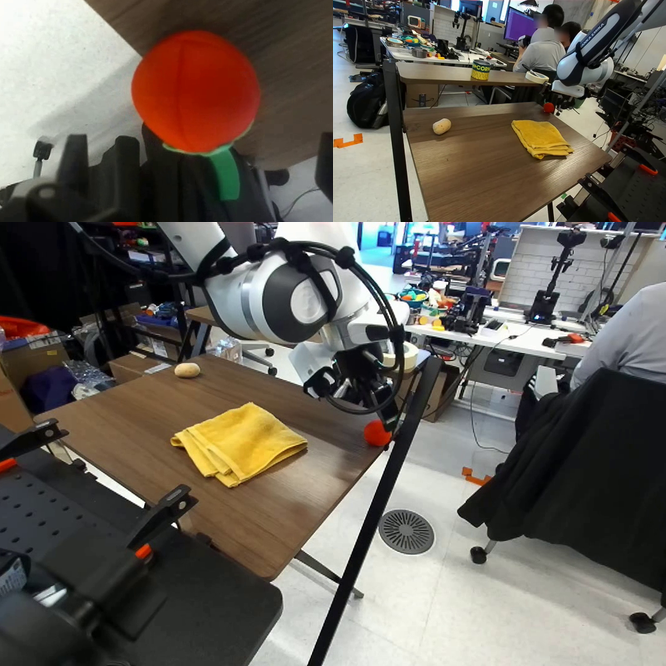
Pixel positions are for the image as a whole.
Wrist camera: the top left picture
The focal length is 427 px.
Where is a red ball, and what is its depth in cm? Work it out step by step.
Location: (196, 90)
Edge pixels: (153, 48), (241, 136)
Span in the image = sqrt((241 - 153)^2 + (136 - 48)^2) = 124 px
True span ≈ 5.2 cm
Depth = focal length * true span / span in the image = 427 * 5.2 / 124 = 17.9 cm
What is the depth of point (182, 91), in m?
0.172
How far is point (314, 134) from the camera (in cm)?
23.9
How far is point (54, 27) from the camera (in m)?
1.052
